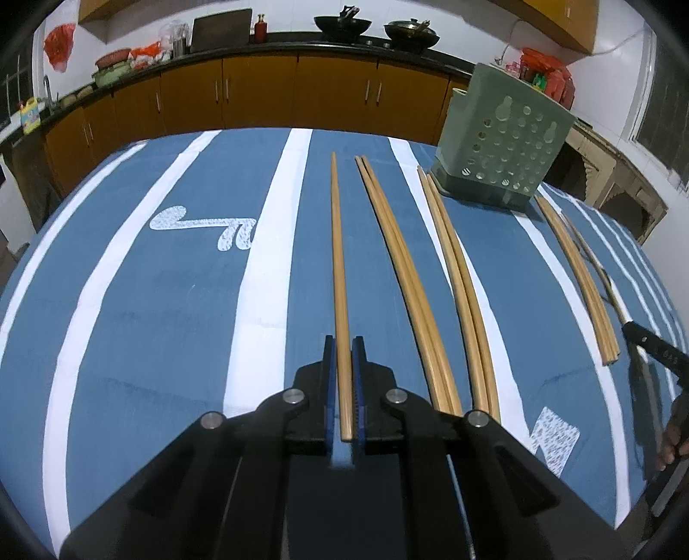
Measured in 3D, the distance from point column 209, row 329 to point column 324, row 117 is 1.359 m.
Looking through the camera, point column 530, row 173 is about 0.223 m away.
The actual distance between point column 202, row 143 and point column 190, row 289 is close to 0.248 m.
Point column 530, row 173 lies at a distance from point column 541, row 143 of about 0.041 m.
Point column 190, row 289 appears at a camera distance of 0.142 m.
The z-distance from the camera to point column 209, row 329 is 0.129 m.
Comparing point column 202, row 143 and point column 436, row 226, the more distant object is point column 202, row 143.
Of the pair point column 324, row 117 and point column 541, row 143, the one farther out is point column 324, row 117.
